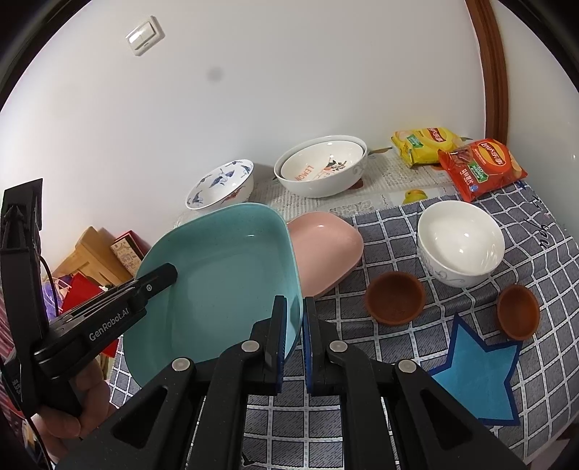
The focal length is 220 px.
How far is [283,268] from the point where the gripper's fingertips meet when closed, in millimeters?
32

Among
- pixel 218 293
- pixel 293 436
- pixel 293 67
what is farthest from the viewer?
pixel 293 67

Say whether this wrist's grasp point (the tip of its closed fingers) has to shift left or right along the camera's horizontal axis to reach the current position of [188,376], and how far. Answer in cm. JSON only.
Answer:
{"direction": "left", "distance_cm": 3.5}

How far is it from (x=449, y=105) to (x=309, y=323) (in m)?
0.638

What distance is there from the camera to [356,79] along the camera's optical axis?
384mm

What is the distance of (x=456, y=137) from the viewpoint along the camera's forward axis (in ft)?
1.189

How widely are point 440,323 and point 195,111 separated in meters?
0.634

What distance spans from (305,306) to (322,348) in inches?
1.20

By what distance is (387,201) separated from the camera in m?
0.360

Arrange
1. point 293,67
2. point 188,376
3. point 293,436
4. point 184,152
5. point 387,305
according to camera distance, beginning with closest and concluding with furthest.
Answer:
point 188,376 → point 293,436 → point 387,305 → point 293,67 → point 184,152

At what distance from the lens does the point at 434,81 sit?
0.350 meters

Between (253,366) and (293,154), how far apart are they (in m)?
0.497

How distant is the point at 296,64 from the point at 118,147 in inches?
22.18

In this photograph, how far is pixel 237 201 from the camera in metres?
0.447

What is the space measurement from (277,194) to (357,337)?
367mm

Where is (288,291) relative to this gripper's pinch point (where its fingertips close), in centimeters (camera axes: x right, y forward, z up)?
(-0.5, 0.9, 0.8)

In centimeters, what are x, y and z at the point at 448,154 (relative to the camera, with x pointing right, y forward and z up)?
(28.3, 31.1, 16.8)

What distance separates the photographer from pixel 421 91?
37.9 centimetres

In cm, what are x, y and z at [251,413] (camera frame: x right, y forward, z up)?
(-5.1, 21.0, -20.1)

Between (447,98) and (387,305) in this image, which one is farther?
(447,98)

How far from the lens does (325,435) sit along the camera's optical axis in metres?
0.172

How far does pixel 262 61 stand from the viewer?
1.183ft

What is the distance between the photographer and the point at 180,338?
14.2 centimetres

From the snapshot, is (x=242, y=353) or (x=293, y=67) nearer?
(x=242, y=353)

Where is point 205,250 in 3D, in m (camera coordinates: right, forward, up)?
(-0.077, 0.183, -0.003)

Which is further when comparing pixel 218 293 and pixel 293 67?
pixel 293 67

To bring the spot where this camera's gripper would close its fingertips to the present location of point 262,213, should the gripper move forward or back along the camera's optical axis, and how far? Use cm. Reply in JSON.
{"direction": "forward", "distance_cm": 3.8}
